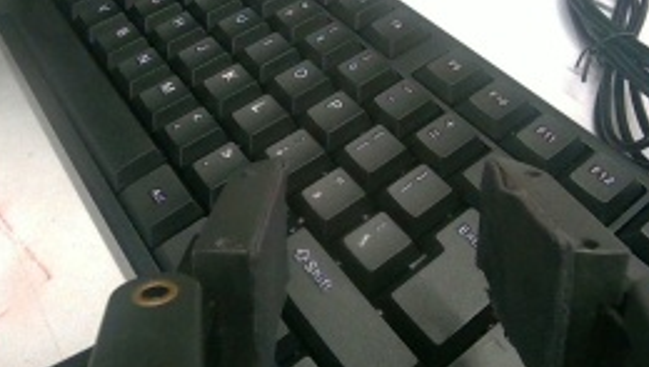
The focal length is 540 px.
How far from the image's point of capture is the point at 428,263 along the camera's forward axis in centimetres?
13.7

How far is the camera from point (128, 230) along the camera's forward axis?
153 mm

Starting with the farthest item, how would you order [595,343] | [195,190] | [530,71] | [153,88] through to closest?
1. [530,71]
2. [153,88]
3. [195,190]
4. [595,343]

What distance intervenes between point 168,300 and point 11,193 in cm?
14.3

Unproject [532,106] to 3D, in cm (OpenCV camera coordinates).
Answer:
(6.3, -2.3, 16.2)

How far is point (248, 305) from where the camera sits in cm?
7.4

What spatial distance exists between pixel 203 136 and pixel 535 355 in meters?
0.117

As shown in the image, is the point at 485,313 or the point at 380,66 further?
the point at 380,66

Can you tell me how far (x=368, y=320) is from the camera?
5.05 inches

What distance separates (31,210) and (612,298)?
0.171 metres

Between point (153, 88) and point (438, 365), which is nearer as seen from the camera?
point (438, 365)

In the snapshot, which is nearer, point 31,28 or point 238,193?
point 238,193

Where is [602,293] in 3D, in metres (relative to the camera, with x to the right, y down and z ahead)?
(0.037, 0.014, 0.071)

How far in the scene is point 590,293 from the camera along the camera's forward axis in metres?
0.071

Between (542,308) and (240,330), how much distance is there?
0.042 m

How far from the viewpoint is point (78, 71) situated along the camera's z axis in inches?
7.50

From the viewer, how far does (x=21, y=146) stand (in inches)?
7.70

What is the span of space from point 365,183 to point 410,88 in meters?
0.038

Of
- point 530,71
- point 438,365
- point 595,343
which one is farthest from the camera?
point 530,71

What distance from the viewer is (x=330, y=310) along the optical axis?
130 millimetres

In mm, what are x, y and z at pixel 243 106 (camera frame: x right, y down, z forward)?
(-26, -25, 175)

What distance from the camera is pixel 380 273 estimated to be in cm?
13.6

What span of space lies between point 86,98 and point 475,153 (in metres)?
0.128
